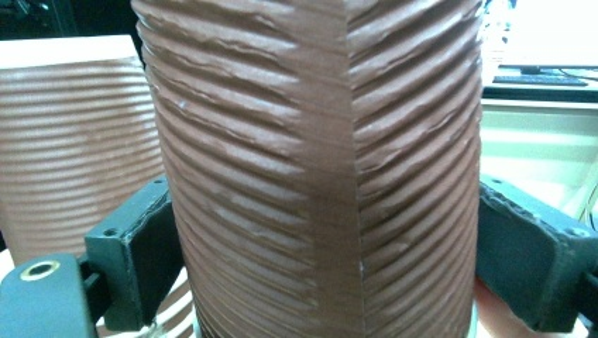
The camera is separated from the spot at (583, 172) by 134.8 centimeters.
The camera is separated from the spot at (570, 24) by 140.9 centimeters.
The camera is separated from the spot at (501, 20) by 142.9 centimeters.
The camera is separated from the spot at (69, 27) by 106.5 centimeters.
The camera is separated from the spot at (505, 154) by 138.4 centimeters.
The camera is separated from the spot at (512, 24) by 143.3 centimeters.
